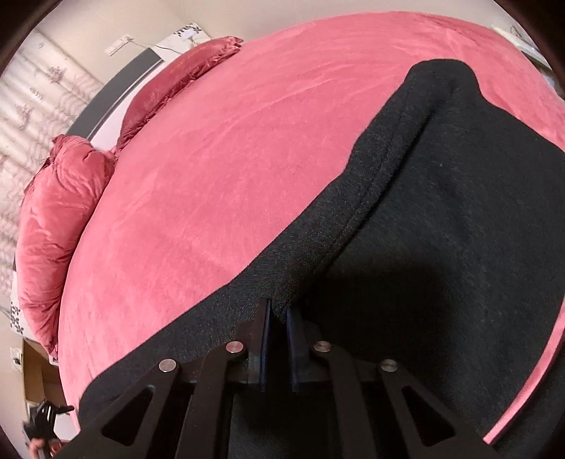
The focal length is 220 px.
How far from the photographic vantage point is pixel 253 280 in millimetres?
120

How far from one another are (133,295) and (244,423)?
190mm

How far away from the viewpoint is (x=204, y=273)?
164 mm

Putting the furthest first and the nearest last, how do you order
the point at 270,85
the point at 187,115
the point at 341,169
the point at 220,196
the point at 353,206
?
the point at 187,115 > the point at 270,85 > the point at 220,196 > the point at 341,169 > the point at 353,206

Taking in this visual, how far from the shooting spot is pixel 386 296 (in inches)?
3.71

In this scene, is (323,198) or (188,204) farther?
(188,204)

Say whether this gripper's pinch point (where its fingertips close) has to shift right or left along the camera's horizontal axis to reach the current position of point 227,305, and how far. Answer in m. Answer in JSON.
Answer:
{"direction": "left", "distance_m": 0.031}

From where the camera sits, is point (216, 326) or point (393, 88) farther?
point (393, 88)

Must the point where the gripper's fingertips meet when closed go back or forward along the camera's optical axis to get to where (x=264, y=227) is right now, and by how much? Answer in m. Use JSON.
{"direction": "forward", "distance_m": 0.024}

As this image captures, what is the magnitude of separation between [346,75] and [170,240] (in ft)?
0.91

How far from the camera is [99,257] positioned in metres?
0.32

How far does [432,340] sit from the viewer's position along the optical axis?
2.95 inches

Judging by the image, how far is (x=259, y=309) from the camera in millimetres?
101

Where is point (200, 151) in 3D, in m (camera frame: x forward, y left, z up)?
(0.252, 0.102, 0.122)

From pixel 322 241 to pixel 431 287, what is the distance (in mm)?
64

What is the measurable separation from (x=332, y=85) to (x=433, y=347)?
10.15 inches

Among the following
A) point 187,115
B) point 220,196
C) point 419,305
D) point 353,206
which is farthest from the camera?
point 187,115

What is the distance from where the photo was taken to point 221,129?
0.25m

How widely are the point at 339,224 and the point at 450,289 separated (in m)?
0.07

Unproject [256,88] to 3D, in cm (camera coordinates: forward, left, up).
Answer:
(26.5, 3.2, 23.8)

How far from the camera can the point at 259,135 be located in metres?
0.20

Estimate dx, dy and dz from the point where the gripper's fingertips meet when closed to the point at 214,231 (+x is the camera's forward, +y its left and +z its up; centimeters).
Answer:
(4.7, 5.4, 4.7)

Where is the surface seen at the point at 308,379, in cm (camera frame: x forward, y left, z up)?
(6.2, -1.0, -4.5)

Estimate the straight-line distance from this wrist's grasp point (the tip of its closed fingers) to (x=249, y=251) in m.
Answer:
0.04

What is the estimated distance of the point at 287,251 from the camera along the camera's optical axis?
0.12 m

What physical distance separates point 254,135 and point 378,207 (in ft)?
0.52
